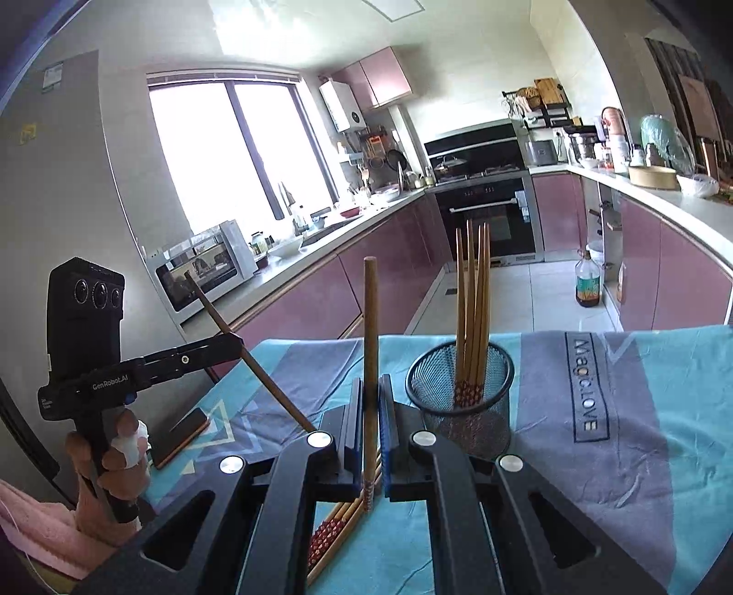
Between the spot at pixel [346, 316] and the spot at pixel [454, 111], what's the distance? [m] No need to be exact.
I'd say 2.26 m.
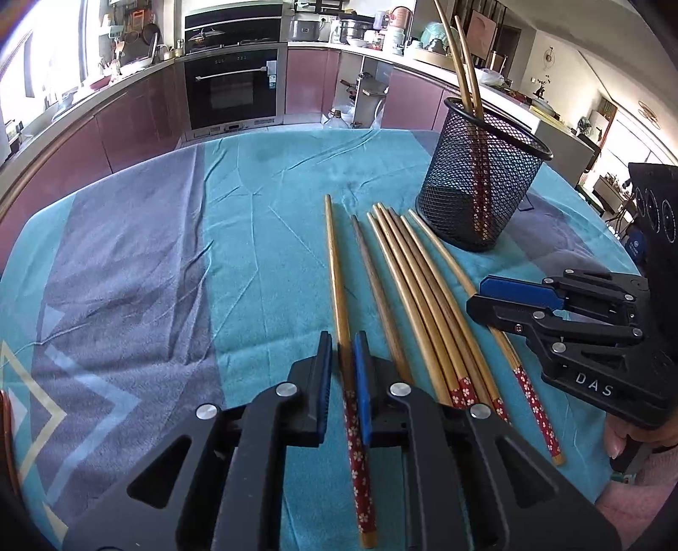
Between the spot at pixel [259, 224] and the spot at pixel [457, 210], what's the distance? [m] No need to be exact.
I'd say 0.14 m.
